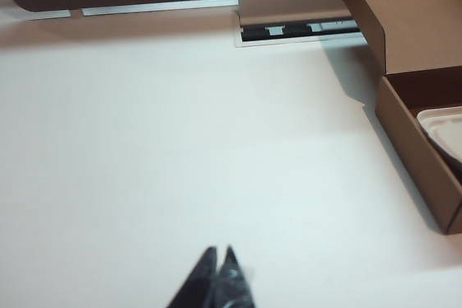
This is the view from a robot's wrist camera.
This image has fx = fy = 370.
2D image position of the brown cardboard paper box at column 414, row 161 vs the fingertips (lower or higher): higher
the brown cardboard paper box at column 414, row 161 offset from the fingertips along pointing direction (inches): 11
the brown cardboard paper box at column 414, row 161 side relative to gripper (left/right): right
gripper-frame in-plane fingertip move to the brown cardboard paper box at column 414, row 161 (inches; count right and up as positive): [7, -7]
